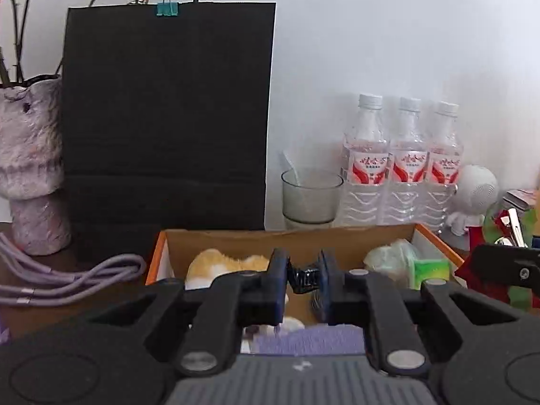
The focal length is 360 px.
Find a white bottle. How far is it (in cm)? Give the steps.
Location: (366, 146)
Opposite edges: (342, 159), (386, 163)
Size in the image = sqrt((386 - 342)^2 + (163 - 159)^2) = 44 px
Actual size: about 6.1 cm
Distance from the camera = focal length * actual size / size in the image = 360 * 6.1 / 44 = 49.9 cm
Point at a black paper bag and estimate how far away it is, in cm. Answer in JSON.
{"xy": [166, 99], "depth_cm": 35.8}
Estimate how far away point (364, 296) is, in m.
0.095
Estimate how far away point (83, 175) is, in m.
0.364
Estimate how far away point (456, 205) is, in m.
0.535
